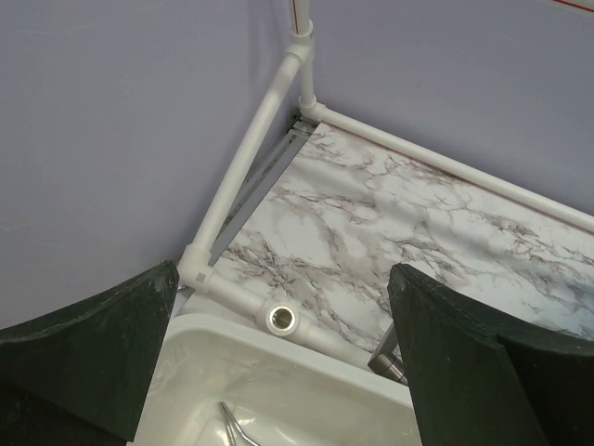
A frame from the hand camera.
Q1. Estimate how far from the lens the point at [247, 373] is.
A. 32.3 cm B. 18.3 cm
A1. A

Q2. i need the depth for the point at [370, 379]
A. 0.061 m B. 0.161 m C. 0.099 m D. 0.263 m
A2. D

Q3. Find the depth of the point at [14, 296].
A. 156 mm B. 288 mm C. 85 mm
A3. B

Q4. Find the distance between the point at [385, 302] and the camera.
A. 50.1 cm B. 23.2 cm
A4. A

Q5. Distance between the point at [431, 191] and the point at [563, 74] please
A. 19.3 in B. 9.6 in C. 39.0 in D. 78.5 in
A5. B

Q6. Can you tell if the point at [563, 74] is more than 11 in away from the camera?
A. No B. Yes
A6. B

